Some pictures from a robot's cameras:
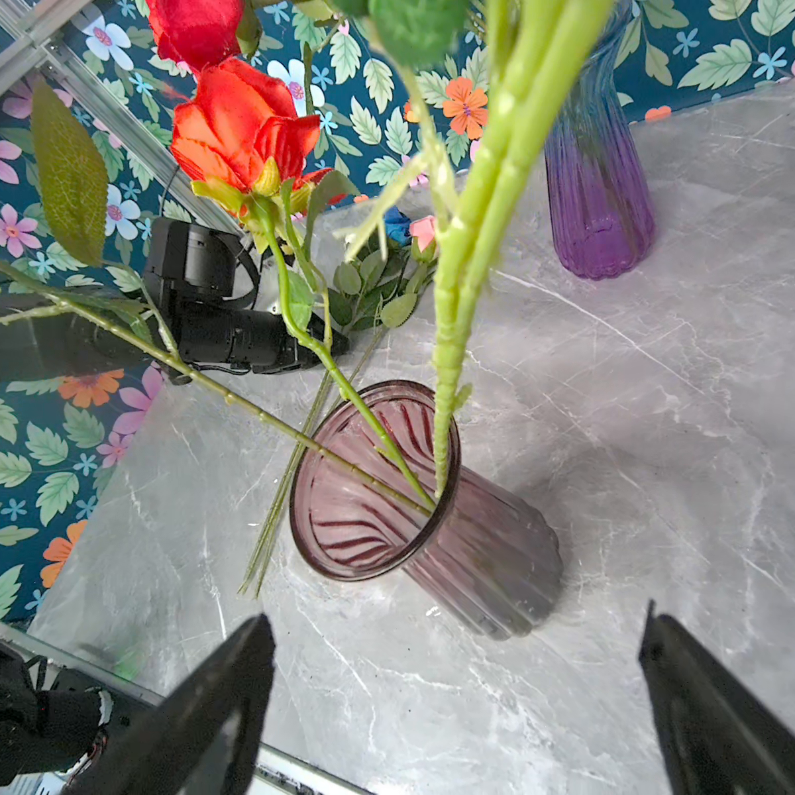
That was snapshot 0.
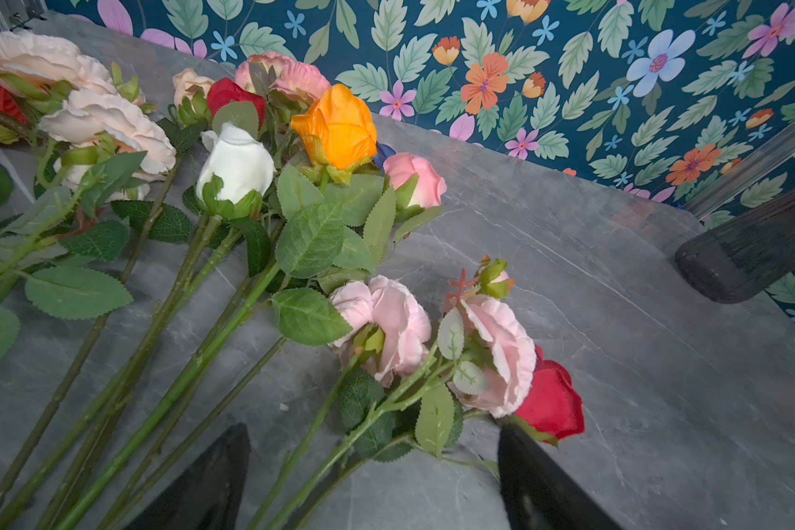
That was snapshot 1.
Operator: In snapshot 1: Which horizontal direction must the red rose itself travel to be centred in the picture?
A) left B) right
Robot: A
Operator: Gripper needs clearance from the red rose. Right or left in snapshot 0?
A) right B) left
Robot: A
